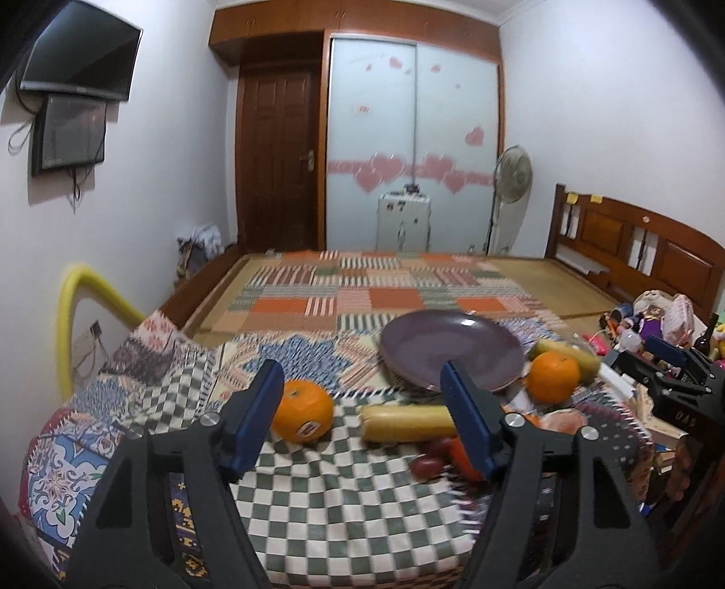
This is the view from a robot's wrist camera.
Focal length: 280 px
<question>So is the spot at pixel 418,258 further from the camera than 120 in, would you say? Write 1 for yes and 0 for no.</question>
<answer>0</answer>
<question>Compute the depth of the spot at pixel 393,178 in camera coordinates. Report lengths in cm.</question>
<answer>208.1 cm.</answer>
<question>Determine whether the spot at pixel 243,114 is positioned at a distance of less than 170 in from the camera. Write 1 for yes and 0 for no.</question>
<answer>1</answer>
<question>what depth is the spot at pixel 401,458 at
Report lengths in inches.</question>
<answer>8.4 in.</answer>
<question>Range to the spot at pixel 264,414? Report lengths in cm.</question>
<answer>8.6 cm.</answer>
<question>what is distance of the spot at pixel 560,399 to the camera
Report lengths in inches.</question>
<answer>9.4 in.</answer>
